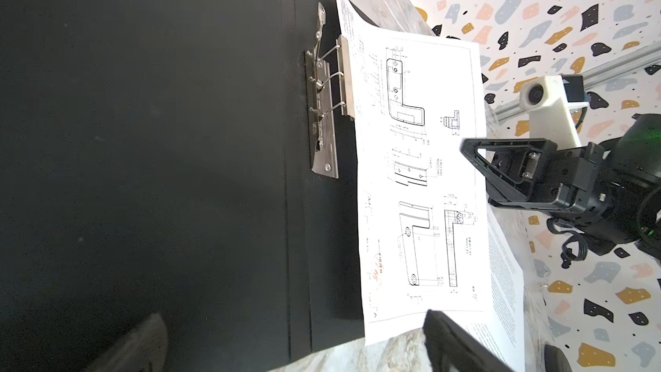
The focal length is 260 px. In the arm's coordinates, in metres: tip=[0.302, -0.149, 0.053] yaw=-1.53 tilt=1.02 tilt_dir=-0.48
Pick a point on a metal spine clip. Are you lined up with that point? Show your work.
Metal spine clip: pixel (322, 145)
Going straight down, the gripper lands at: (241, 323)
Error right in the picture ≈ 0.059 m
Error up in the picture ≈ 0.107 m
Picture right, in the arm's axes = (cos(yaw), sin(yaw)) = (cos(-1.53), sin(-1.53)) = (0.041, -0.999)
Picture up, in the arm's axes = (-sin(yaw), cos(yaw)) = (0.999, 0.041)
Move = error right * picture right + error up * picture up = 0.059 * (0.041, -0.999) + 0.107 * (0.999, 0.041) = (0.109, -0.055) m
New position = tip + move = (0.302, -0.149) + (0.109, -0.055) = (0.411, -0.204) m
Length of the move = sqrt(0.109^2 + (-0.055)^2) = 0.122 m
Lined up (within 0.02 m)? 0.122 >= 0.02, so no
